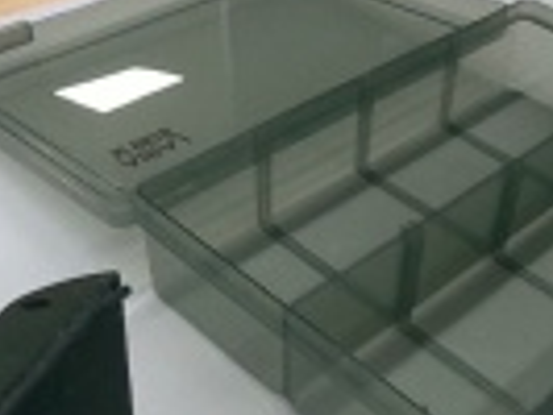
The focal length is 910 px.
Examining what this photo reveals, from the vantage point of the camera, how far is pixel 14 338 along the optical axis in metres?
0.085

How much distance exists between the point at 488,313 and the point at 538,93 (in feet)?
0.438

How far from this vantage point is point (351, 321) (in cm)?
25.5

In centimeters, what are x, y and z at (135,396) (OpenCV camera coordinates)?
(-3.9, 5.4, 25.7)

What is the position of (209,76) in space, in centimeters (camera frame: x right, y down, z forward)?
(-2.7, -5.5, 39.1)

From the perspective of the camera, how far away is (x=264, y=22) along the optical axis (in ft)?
1.409

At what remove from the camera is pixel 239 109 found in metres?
0.373

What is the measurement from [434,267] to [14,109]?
7.20 inches

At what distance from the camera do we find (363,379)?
0.211 m

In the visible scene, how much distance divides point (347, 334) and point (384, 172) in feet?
0.317

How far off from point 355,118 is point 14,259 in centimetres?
12.4

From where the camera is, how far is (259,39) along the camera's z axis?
41.8 cm

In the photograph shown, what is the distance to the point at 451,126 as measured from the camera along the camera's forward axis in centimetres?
36.1

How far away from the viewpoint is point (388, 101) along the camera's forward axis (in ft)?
1.093

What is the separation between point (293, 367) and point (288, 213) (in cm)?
8.8

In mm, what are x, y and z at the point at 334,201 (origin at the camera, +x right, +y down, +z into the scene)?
(22, -2, 324)

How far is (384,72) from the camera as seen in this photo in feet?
1.062

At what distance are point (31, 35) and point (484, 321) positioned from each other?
0.785 feet
